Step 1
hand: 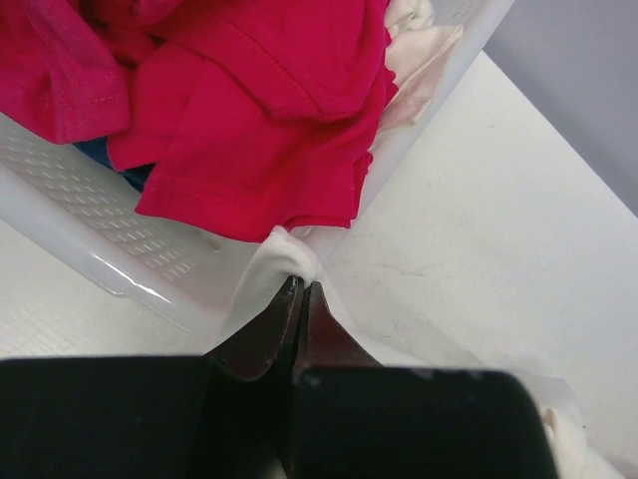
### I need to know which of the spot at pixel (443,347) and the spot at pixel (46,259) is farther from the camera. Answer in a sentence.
Comparing the spot at pixel (443,347) with the spot at pixel (46,259), the object at greater depth is the spot at pixel (443,347).

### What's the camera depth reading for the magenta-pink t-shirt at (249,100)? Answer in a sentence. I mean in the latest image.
From the lens, the magenta-pink t-shirt at (249,100) is about 17.7 centimetres away.

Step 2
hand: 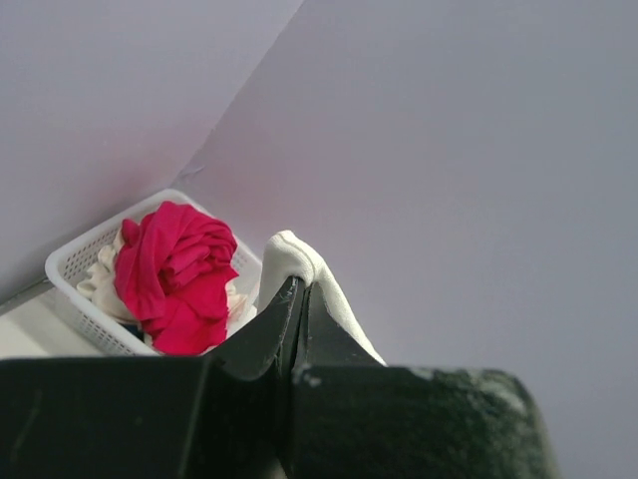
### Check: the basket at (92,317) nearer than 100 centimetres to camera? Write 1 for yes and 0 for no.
1

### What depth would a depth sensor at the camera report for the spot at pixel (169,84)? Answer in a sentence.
From the lens, the spot at pixel (169,84) is about 48.3 centimetres away.

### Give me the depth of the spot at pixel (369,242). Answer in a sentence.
From the lens, the spot at pixel (369,242) is about 75.9 centimetres away.

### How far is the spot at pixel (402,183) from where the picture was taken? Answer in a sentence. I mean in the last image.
Seen from the camera, the spot at pixel (402,183) lies at a depth of 69.7 centimetres.

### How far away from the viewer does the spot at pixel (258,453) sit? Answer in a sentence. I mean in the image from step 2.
The spot at pixel (258,453) has a depth from the camera of 6.1 centimetres.

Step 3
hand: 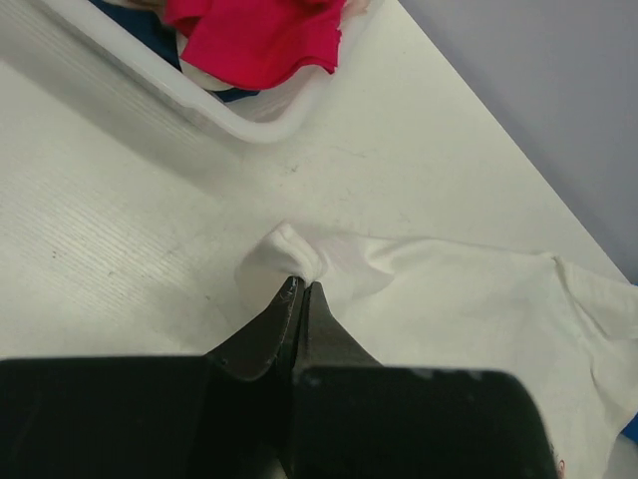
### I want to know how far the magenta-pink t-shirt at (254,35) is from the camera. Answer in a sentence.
The distance between the lens and the magenta-pink t-shirt at (254,35) is 27.1 centimetres.

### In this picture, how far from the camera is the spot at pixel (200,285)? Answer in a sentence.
The spot at pixel (200,285) is at a depth of 32.2 centimetres.

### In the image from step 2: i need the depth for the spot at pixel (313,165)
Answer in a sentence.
Along the camera's viewing axis, the spot at pixel (313,165) is 72.2 centimetres out.

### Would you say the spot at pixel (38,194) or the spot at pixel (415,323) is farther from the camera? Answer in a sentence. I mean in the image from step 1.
From the camera's viewpoint, the farther of the spot at pixel (38,194) and the spot at pixel (415,323) is the spot at pixel (415,323).

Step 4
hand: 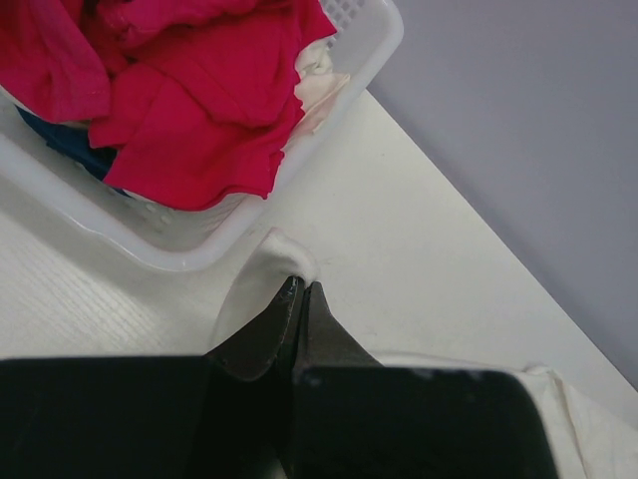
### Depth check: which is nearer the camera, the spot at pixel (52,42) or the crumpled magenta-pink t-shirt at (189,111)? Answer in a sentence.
In this photo, of the spot at pixel (52,42) and the crumpled magenta-pink t-shirt at (189,111), the one closer to the camera is the spot at pixel (52,42).

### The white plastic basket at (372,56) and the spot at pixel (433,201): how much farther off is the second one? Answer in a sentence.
Subtracting the depth of the white plastic basket at (372,56) from that of the spot at pixel (433,201) gives 13.2 centimetres.

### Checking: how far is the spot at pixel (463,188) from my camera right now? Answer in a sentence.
The spot at pixel (463,188) has a depth from the camera of 51.3 centimetres.

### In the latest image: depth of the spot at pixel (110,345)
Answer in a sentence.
From where the picture was taken, the spot at pixel (110,345) is about 29.9 centimetres away.

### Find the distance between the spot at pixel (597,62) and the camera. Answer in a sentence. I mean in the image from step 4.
Along the camera's viewing axis, the spot at pixel (597,62) is 33.4 centimetres out.

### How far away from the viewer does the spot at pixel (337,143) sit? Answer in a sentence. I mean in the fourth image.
The spot at pixel (337,143) sits 44.5 centimetres from the camera.

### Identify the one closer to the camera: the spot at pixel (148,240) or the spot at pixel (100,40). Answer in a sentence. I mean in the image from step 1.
Looking at the spot at pixel (148,240) and the spot at pixel (100,40), what sits nearer the lens is the spot at pixel (100,40).

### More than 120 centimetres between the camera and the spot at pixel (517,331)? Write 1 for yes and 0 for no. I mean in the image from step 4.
0

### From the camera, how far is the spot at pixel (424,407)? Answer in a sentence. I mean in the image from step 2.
The estimated depth of the spot at pixel (424,407) from the camera is 3.1 centimetres.

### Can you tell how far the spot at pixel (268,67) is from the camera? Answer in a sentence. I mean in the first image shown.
The camera sees the spot at pixel (268,67) at a depth of 17.4 centimetres.

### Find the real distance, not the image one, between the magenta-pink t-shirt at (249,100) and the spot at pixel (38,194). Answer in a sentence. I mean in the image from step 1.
In the real scene, the magenta-pink t-shirt at (249,100) and the spot at pixel (38,194) are separated by 9.8 centimetres, point to point.

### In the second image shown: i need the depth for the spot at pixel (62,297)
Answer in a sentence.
The scene depth at the spot at pixel (62,297) is 52.3 centimetres.

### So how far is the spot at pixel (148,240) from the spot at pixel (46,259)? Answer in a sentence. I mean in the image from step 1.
Between the spot at pixel (148,240) and the spot at pixel (46,259), the distance is 8.5 centimetres.

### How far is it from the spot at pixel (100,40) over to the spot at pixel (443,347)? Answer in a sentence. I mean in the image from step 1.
The real-world distance between the spot at pixel (100,40) and the spot at pixel (443,347) is approximately 29.8 centimetres.

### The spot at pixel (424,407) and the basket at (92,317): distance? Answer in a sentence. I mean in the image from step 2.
The segment joining the spot at pixel (424,407) and the basket at (92,317) has a length of 55.3 centimetres.

